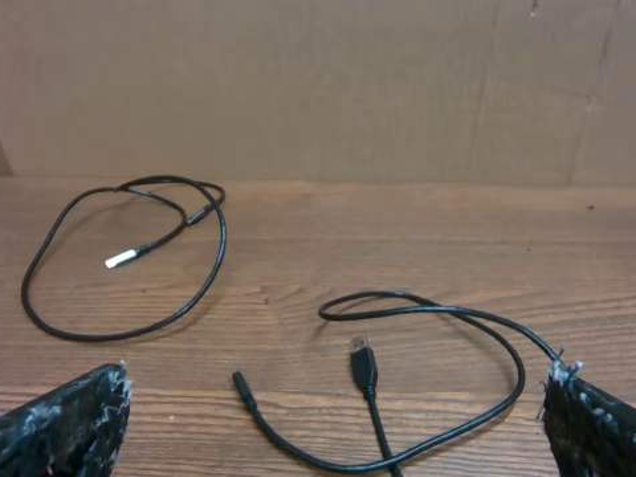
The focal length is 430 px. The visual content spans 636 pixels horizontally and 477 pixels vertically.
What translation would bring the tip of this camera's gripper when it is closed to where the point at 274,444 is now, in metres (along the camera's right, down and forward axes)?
(-0.031, 0.094, 0.172)

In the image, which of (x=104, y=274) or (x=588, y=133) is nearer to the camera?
(x=104, y=274)

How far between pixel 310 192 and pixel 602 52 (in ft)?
1.352

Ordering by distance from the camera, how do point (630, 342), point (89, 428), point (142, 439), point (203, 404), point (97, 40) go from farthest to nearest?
point (97, 40) → point (630, 342) → point (203, 404) → point (142, 439) → point (89, 428)

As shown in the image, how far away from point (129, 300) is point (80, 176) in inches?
13.63

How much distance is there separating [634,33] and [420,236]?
1.219 feet

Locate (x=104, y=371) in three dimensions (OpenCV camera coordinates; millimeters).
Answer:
(-43, 27, 90)

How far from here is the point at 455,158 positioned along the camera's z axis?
59.7 cm

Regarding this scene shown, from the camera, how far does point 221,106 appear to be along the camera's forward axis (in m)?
0.588

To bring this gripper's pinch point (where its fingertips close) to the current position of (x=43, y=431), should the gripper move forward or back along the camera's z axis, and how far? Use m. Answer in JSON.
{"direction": "back", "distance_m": 0.024}

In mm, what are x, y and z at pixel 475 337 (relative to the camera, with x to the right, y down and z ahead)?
(128, 80, 342)

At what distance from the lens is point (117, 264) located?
1.468ft

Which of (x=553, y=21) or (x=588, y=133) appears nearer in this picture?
(x=553, y=21)

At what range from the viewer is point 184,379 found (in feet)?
1.036

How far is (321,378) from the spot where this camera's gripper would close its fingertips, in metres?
0.227

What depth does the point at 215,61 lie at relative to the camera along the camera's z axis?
56.1 cm

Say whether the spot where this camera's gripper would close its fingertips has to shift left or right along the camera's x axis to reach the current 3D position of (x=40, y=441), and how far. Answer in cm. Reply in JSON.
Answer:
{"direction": "left", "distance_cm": 4.9}

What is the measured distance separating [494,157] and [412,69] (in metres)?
0.169

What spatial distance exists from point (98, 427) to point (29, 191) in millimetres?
644

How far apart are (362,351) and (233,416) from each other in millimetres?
104

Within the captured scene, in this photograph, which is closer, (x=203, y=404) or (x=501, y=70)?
(x=203, y=404)

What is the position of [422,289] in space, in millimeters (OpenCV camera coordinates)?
(98, 48, 398)

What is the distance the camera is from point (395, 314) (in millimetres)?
368

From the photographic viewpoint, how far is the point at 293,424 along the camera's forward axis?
27.9 centimetres

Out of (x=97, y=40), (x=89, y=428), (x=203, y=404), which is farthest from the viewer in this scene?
(x=97, y=40)

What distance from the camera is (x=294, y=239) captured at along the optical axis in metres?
0.485

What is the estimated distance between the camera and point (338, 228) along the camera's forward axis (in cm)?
50.1
